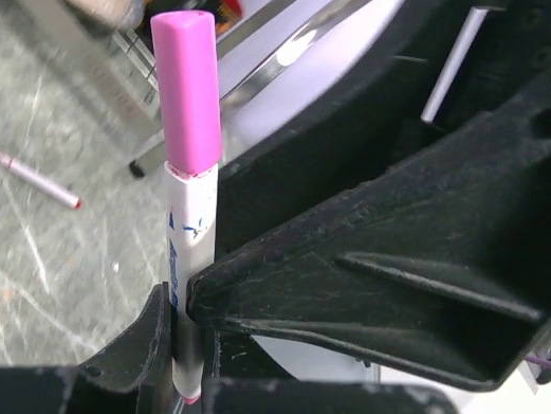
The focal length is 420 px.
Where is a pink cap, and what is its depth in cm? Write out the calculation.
Position in the image: (184, 35)
Opposite edges: (181, 11), (192, 173)
Size in the image = sqrt((192 - 181)^2 + (173 - 11)^2) = 162 px
Actual size ≈ 3.0 cm
Depth = focal length * actual size / size in the image = 420 * 3.0 / 162 = 7.8 cm
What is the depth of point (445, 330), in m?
0.101
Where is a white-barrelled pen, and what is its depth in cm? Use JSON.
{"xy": [29, 175], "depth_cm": 36.0}
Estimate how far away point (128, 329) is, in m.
0.100
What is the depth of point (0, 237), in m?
0.327
